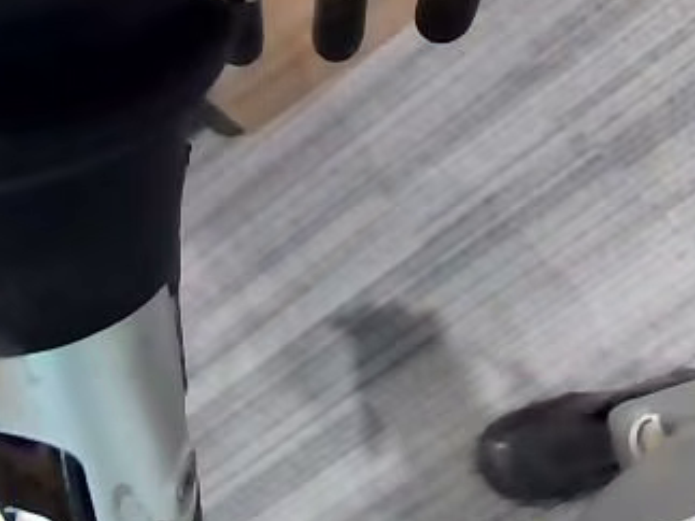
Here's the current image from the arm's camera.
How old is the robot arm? Can't tell from the photo.
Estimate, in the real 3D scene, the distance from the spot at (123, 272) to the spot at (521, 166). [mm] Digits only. 587
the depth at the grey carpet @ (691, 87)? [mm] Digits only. 593
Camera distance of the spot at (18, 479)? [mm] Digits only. 68
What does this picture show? It shows a close view past black and silvery robot parts to a streaked grey surface with a shadow on it, a tan area at the top and a dark rounded part with a grey piece at the lower right.
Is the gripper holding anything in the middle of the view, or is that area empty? The middle of the view is empty, with only the streaked surface and a shadow showing there.
